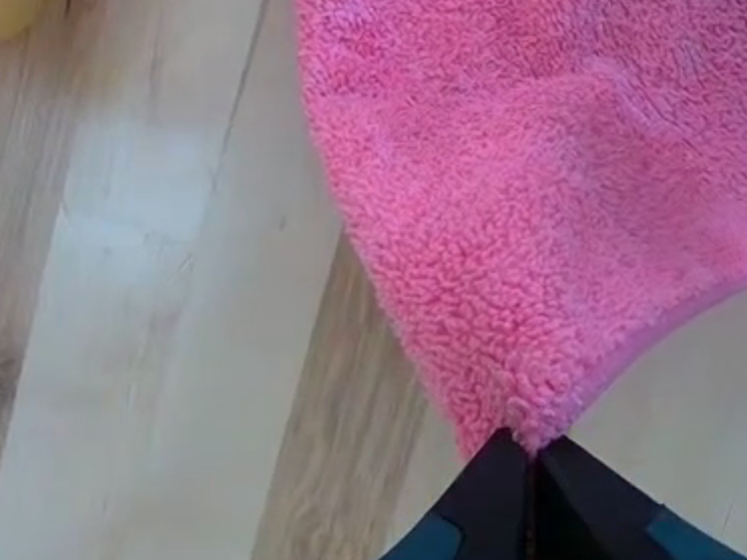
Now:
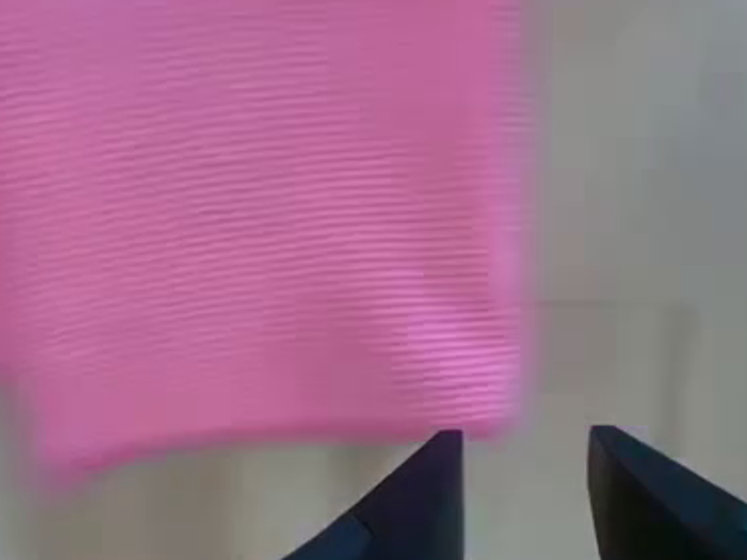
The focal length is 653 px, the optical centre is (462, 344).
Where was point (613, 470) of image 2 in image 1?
on the gripper
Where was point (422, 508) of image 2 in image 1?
on the gripper
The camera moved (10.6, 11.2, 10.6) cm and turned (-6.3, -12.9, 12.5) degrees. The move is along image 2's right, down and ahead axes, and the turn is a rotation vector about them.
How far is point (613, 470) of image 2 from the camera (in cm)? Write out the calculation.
In image 1: it moves with the camera, so can't triangulate
Depth by eye ≈ 9.1 cm
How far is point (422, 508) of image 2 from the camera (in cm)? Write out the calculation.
In image 1: it moves with the camera, so can't triangulate
Depth by eye ≈ 7.5 cm
